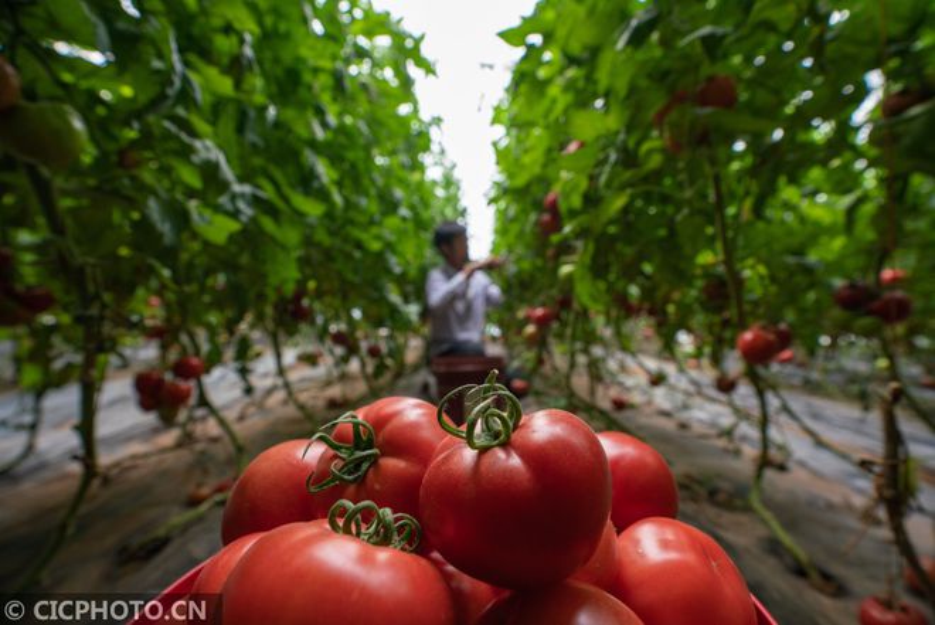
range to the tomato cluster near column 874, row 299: 85.0 centimeters.
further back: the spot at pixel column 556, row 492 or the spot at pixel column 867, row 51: The spot at pixel column 867, row 51.
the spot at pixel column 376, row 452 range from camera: 34.3 centimeters.
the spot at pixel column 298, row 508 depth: 35.3 centimeters.
